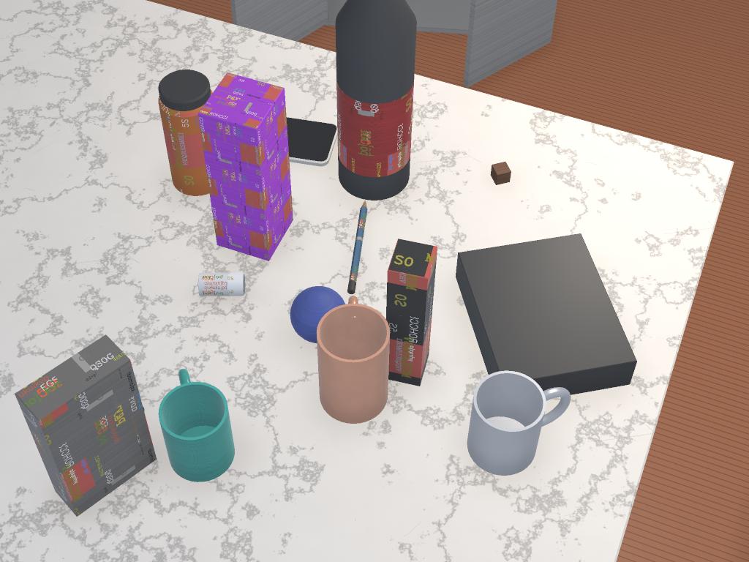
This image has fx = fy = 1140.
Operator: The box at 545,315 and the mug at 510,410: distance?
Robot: 0.12 m
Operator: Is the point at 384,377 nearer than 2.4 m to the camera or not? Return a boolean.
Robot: true
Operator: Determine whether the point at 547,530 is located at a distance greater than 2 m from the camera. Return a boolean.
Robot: false
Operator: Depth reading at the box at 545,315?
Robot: 1.22 m
